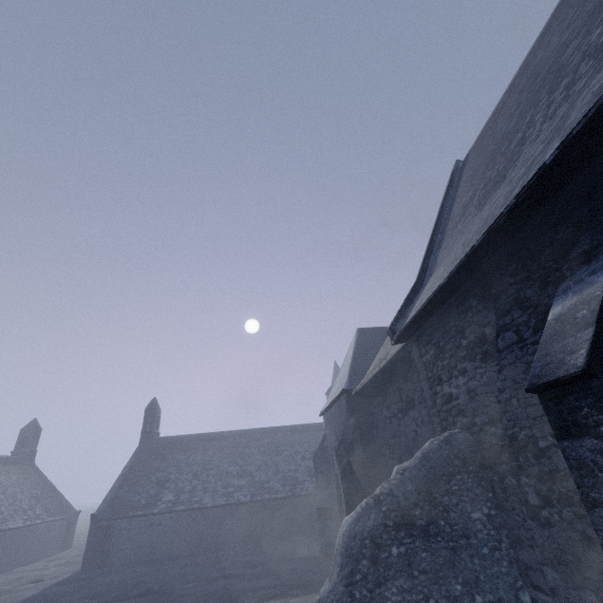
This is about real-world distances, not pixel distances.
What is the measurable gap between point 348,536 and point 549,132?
255 inches

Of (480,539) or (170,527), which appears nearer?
(480,539)

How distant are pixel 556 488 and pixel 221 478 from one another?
28.1 meters

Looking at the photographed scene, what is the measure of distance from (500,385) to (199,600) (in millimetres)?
16288

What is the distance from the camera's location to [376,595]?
14.0 ft

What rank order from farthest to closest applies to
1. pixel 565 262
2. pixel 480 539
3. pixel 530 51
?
pixel 530 51 > pixel 480 539 > pixel 565 262

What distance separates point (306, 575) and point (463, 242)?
17342mm

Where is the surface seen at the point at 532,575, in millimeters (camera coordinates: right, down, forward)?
(3198, 3805, 4209)

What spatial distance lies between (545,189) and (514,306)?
1.59 meters

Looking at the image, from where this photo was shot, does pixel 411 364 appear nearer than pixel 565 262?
No

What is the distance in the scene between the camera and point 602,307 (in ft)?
8.75

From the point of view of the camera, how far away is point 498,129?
7636 mm

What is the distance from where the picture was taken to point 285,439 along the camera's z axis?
31517mm

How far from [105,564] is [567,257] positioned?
31.6m

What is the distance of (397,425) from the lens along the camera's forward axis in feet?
32.7

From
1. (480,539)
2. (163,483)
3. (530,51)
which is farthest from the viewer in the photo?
(163,483)

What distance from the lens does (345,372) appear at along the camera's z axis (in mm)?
17359

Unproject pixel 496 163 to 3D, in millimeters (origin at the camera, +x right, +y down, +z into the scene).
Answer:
(4138, -2922, 6447)

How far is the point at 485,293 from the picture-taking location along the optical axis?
15.9 ft

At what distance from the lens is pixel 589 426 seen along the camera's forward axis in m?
2.43

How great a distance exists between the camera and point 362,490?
1240cm

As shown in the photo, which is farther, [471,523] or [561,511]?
[471,523]

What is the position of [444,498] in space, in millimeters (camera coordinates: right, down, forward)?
(2296, 3149, 4862)
